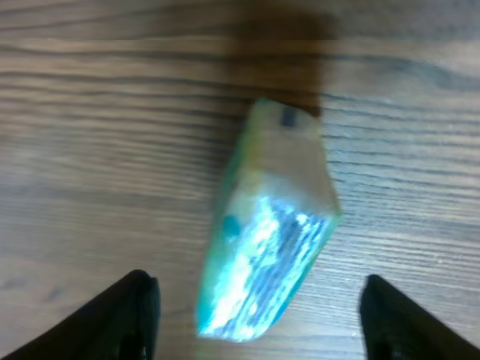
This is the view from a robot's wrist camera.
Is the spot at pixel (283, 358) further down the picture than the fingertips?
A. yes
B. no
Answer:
A.
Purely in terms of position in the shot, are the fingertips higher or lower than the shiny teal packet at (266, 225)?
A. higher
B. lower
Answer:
B.
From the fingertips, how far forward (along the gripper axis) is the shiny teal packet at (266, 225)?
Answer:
6 mm.
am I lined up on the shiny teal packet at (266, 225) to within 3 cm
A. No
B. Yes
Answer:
B.
